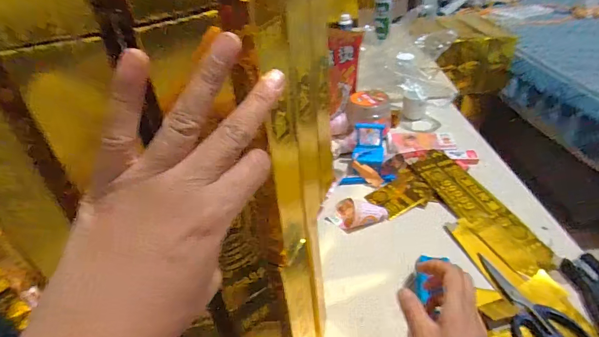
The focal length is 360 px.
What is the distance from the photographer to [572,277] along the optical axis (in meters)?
0.55

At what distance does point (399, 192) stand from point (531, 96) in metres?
0.92

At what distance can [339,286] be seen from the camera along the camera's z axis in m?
0.58

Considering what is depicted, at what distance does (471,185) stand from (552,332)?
1.002 ft

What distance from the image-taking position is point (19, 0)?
0.500 ft

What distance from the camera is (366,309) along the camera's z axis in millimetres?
544

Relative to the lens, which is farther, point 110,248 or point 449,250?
point 449,250

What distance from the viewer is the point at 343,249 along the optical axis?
65.5 cm

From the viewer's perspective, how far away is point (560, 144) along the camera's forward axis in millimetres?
1230

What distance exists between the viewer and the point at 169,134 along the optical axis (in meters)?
0.19

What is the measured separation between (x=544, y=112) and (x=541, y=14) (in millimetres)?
619

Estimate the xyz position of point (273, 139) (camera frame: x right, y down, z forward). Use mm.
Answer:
(-19, -20, 258)

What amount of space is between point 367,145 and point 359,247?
10.57 inches

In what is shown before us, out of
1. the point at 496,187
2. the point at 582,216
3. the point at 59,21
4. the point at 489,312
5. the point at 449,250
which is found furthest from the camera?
the point at 582,216

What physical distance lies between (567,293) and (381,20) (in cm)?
113.0

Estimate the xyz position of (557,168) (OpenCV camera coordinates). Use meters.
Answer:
(0.900, 0.001, 1.269)

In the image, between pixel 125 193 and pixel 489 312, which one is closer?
pixel 125 193

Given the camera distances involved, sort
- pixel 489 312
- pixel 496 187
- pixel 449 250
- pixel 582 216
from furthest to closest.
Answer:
pixel 582 216 → pixel 496 187 → pixel 449 250 → pixel 489 312

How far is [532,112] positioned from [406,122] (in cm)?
67.1

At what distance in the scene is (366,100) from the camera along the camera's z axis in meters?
0.89

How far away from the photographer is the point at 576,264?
550 mm

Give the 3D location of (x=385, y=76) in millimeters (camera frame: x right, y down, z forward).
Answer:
(262, -281, 1107)

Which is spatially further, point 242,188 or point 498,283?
point 498,283
